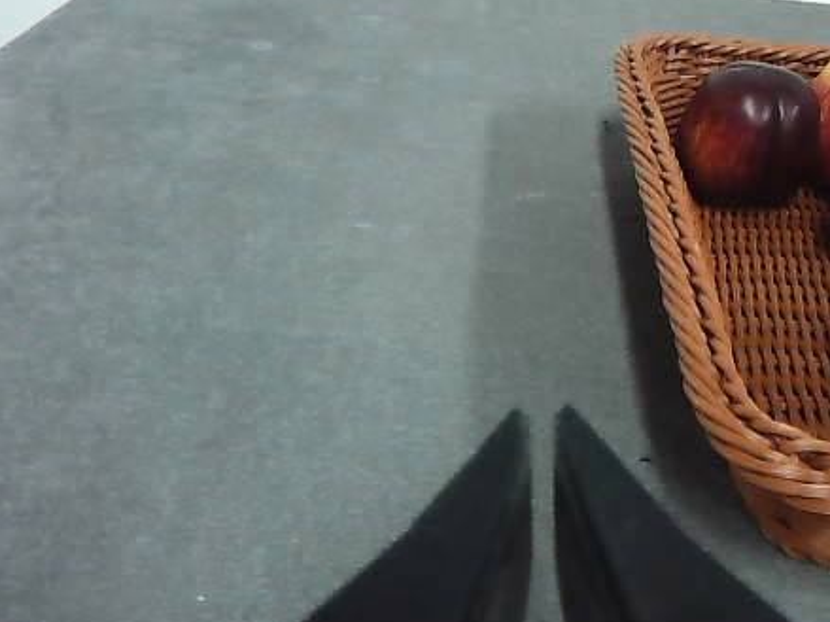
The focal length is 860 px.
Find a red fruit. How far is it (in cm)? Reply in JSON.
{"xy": [749, 123], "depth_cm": 37.0}
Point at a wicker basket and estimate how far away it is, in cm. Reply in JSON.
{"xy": [762, 288], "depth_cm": 34.7}
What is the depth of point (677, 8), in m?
0.68
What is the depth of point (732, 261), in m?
0.36
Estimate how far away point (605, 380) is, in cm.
30.6
